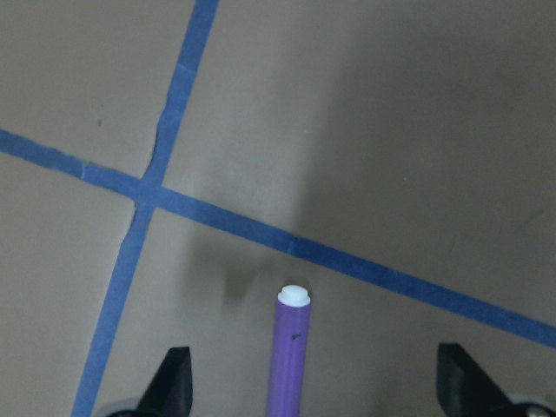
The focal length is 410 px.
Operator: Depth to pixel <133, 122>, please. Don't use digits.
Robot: One hundred ninety-two millimetres
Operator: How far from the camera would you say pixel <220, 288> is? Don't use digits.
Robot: Two hundred four millimetres
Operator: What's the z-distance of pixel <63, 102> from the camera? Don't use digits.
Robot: One hundred ninety-two millimetres
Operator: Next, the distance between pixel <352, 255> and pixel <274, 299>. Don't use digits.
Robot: Forty-five millimetres
